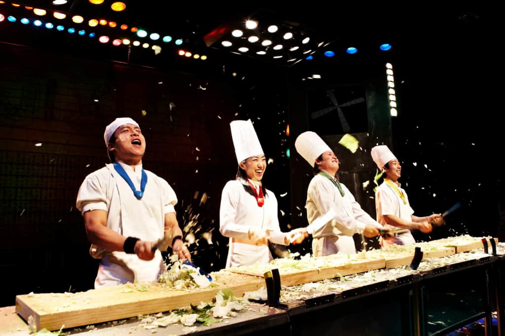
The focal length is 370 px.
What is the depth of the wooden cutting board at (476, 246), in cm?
327.9
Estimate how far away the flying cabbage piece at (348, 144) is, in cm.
540.6
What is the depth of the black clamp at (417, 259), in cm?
229.7
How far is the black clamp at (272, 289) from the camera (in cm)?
149.3
